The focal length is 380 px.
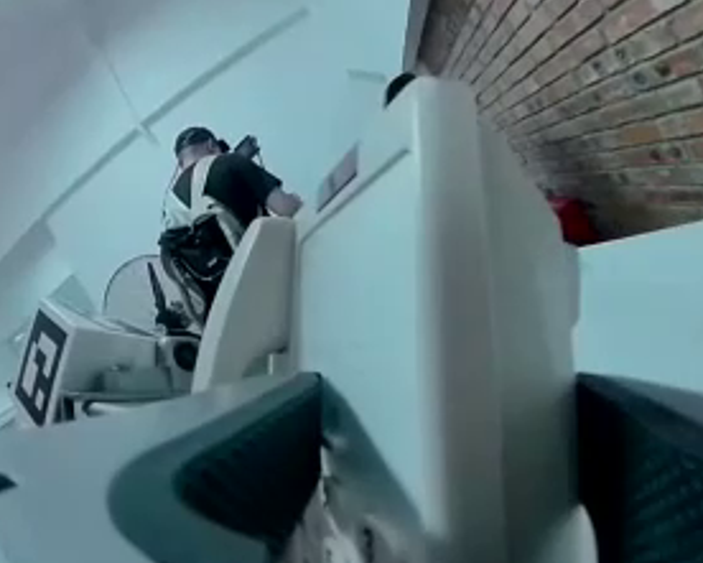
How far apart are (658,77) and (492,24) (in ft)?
1.941

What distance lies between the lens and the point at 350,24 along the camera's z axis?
6.275ft

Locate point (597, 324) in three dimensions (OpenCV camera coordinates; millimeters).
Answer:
(223, 49, 315)

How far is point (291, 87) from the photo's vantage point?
6.724ft

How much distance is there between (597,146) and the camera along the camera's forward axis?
833mm

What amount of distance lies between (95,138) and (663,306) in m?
2.906

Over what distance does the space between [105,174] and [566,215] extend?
8.562 feet

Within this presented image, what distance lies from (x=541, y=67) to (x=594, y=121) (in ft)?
0.698

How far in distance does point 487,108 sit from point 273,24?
1.442 metres

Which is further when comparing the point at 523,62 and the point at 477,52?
the point at 477,52

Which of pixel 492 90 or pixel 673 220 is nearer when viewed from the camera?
pixel 673 220

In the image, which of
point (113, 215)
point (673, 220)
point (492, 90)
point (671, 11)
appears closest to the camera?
point (671, 11)

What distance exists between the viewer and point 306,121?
2.082m

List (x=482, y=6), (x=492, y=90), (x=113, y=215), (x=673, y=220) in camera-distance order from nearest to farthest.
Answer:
(x=673, y=220), (x=482, y=6), (x=492, y=90), (x=113, y=215)

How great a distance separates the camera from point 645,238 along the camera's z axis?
1.107 feet

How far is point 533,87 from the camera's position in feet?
3.081

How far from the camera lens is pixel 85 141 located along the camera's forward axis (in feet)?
7.419

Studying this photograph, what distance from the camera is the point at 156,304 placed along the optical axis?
2.052m

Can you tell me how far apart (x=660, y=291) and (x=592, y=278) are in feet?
0.315

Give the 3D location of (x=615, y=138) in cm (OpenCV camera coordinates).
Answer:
(62.7, -32.5, 73.5)

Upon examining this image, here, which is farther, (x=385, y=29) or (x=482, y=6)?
(x=385, y=29)

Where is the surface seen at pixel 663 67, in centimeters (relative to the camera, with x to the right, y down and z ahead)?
(53.6, -35.7, 45.7)

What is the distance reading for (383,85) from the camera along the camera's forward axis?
1971 millimetres
